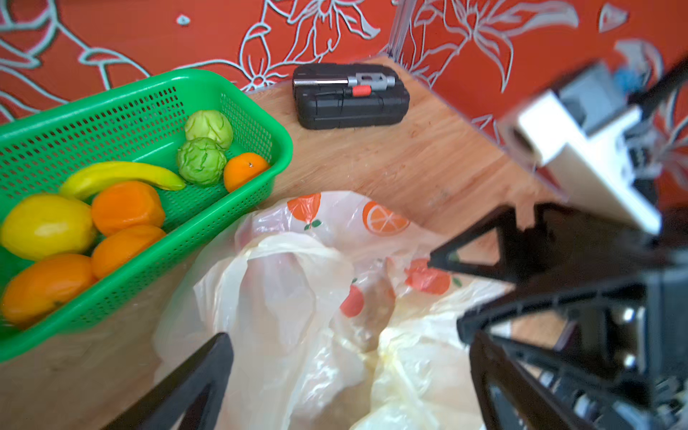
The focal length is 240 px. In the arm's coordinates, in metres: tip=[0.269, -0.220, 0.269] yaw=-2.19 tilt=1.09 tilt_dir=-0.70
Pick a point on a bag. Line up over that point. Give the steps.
Bag: pixel (316, 282)
Spot straight below the gripper: (318, 377)
Gap right in the image ≈ -0.012 m
Gap up in the image ≈ 0.070 m
Image right, in the arm's axes = (cos(yaw), sin(yaw)) = (cos(-2.19), sin(-2.19)) = (-0.580, -0.814)
Image up, in the arm's axes = (-sin(yaw), cos(yaw)) = (0.814, -0.580)
Move = gap right * image right + gap up * image up = -0.012 * (-0.580, -0.814) + 0.070 * (0.814, -0.580) = (0.064, -0.031) m
New position = tip + move = (0.269, -0.220) + (0.064, -0.031) = (0.333, -0.251) m
Distance to move = sqrt(0.064^2 + (-0.031)^2) = 0.071 m
Lined up before moving (within 0.02 m)? 0.071 >= 0.02, so no
